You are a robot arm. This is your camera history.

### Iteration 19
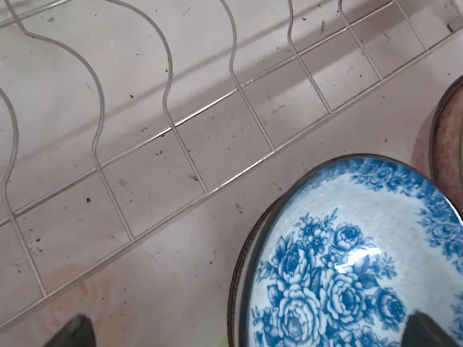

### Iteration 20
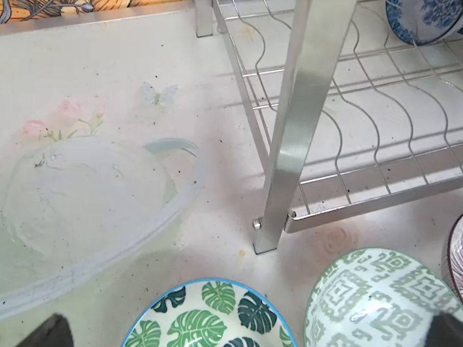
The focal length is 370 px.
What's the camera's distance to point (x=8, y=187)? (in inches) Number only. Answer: 14.2
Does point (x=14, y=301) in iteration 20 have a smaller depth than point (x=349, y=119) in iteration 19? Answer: No
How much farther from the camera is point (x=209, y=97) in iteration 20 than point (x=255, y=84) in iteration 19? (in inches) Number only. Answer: 7.1
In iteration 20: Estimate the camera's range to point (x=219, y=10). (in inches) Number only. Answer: 15.8
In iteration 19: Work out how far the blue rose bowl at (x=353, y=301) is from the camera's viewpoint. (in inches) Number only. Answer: 7.4
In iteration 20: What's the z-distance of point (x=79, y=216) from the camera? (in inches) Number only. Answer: 13.8
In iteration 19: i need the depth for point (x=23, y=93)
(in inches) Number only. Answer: 8.3
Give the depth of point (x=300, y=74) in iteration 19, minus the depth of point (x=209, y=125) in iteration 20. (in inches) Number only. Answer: -6.2
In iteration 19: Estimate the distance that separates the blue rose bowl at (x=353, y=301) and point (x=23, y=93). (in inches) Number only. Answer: 8.1
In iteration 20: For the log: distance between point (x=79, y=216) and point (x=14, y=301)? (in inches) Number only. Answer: 3.0
